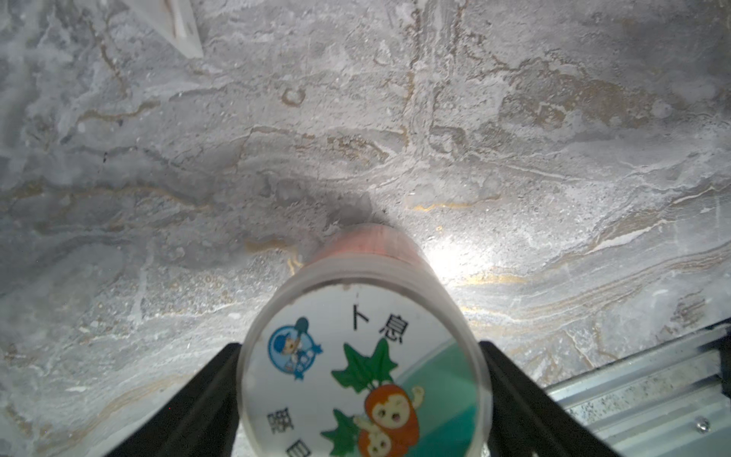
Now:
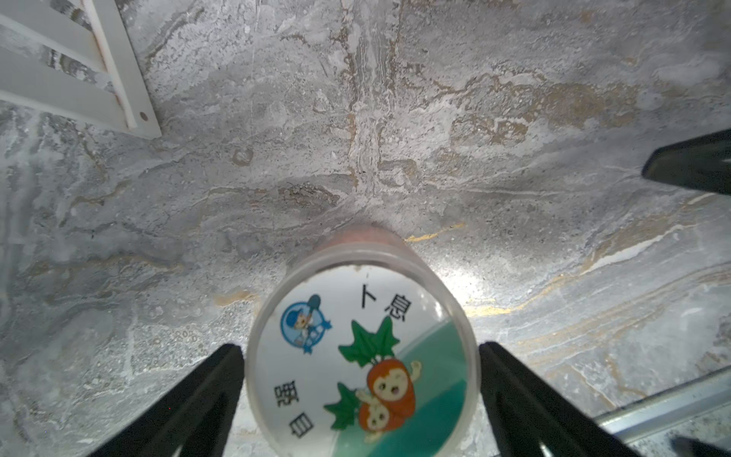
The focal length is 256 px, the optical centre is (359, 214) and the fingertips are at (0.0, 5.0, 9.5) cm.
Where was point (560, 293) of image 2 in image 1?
[567, 268]
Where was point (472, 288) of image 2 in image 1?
[497, 257]
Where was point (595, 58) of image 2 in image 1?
[628, 62]
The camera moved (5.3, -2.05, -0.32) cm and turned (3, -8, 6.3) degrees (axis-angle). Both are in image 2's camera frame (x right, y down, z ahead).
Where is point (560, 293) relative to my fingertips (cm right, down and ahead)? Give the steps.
Match in image 1: (567, 268)
Lens distortion: small
Corrected for the turn = (567, 268) rotated by (-3, 8, -6.3) degrees = (644, 262)
Parallax in x = 644 - 560 = 84 px
Pixels from centre = 644 - 359 = 285 px
Depth = (focal length * move right - pixels from centre * move ahead) / parallax = (256 * 5.3 - 285 * (-0.32)) / 84 = (1356.8 - (-91.2)) / 84 = 1448 / 84 = 17.2 cm
Right of the camera ≈ 13.5 cm
Down from the camera ≈ 5.0 cm
Offset = (right, down, depth) - fingertips = (13.5, 5.0, 17.2) - (0.0, 5.0, 9.5) = (13.5, 0.0, 7.7) cm
Between the fingers? no
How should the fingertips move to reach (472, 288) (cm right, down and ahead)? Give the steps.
Match in image 1: (497, 257)
Lens distortion: small
Corrected for the turn = (497, 257) rotated by (-3, 8, -6.3) degrees = (554, 256)
Parallax in x = 554 - 472 = 82 px
Pixels from centre = 554 - 359 = 195 px
Depth = (focal length * move right - pixels from centre * move ahead) / parallax = (256 * 5.3 - 195 * (-0.32)) / 82 = (1356.8 - (-62.4)) / 82 = 1419.2 / 82 = 17.3 cm
Right of the camera ≈ 7.6 cm
Down from the camera ≈ 4.7 cm
Offset = (right, down, depth) - fingertips = (7.6, 4.7, 17.3) - (0.0, 5.0, 9.5) = (7.6, -0.3, 7.8) cm
Between the fingers? no
